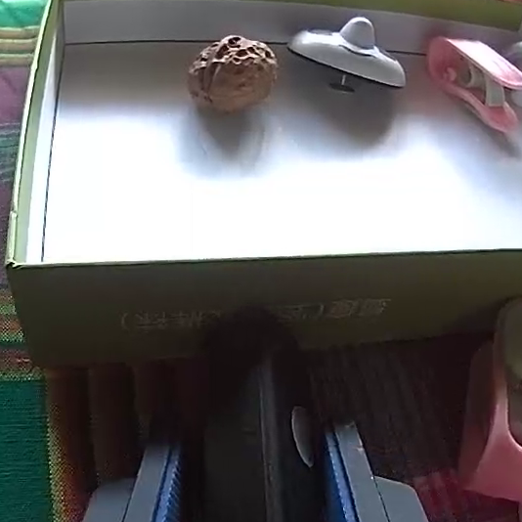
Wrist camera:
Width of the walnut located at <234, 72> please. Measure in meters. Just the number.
0.027
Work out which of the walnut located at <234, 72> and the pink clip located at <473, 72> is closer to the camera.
walnut
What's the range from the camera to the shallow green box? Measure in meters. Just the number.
0.181
